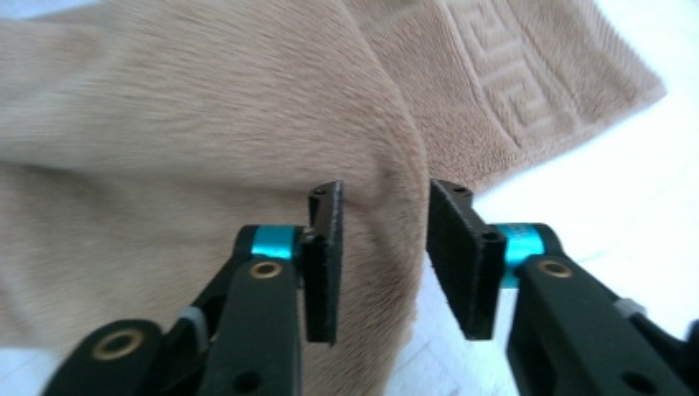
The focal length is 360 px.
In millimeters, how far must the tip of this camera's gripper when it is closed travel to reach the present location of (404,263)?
20

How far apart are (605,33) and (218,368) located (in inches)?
10.44

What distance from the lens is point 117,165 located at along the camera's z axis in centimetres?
14.8

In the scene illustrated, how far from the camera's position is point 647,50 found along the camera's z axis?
8.12 inches

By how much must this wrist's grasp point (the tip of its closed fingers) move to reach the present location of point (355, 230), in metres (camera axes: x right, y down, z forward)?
(-0.006, 0.007, 0.034)

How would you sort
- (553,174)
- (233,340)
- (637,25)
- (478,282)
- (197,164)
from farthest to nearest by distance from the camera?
(637,25) → (553,174) → (197,164) → (478,282) → (233,340)

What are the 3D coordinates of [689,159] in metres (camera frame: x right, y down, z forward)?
(0.170, -0.019, 0.177)

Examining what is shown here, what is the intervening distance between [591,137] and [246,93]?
0.561ft

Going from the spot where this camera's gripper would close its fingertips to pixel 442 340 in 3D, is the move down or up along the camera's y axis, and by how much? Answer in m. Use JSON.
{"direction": "down", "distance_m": 0.052}

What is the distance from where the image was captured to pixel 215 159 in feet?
0.456

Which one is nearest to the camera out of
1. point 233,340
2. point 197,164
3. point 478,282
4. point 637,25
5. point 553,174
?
point 233,340

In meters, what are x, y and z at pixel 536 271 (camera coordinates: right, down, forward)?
(0.035, 0.014, 0.067)

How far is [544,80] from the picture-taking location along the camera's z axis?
19.9cm

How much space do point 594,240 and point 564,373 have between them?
13.8 centimetres

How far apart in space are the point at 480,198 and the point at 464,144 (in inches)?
1.20

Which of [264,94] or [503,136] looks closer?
[264,94]

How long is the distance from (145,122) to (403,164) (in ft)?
0.327

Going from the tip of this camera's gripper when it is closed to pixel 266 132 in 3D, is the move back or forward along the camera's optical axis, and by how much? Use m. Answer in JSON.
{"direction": "forward", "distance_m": 0.029}

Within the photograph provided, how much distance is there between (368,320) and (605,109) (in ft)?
0.563

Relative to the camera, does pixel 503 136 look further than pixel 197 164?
Yes

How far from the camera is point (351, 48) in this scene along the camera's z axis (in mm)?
145

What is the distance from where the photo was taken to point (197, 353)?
6.0 cm

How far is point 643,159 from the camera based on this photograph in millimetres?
178

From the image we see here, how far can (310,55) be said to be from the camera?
147 mm

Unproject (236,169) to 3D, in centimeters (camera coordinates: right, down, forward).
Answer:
(-4.4, -1.1, 14.1)

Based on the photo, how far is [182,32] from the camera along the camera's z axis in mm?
146

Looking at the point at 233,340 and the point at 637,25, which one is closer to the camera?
the point at 233,340
